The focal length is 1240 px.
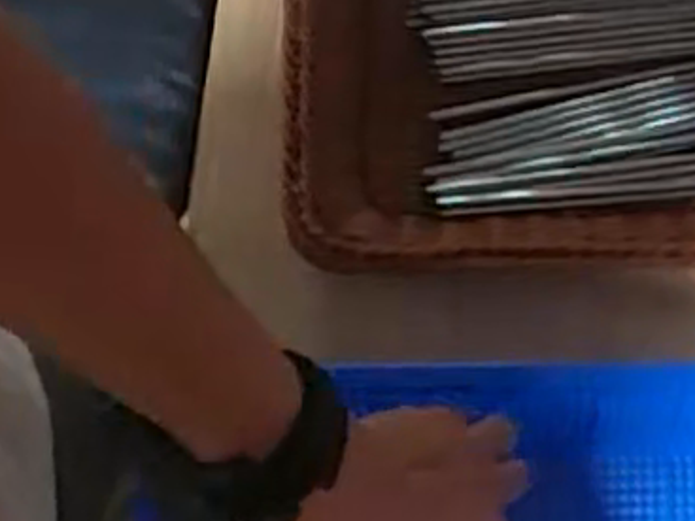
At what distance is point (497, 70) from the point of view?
68.8 centimetres

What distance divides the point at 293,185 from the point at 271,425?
22.7 cm

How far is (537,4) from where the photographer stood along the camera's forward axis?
0.681 meters

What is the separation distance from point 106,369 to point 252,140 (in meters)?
0.349

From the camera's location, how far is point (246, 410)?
1.475ft

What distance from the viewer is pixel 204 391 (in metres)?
0.446

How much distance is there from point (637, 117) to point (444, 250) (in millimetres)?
139

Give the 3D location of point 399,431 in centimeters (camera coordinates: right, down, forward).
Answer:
(2.3, 7.1, 53.1)

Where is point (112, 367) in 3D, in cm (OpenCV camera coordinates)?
(-7.7, 3.5, 43.5)

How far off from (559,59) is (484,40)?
44mm

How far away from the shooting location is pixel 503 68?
688 millimetres

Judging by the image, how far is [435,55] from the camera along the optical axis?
2.268 feet

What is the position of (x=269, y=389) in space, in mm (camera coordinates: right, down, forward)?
(-27, 45, 452)

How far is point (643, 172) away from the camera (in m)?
0.675

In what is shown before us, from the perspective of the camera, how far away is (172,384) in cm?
44.4

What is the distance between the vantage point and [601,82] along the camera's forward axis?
2.237 ft
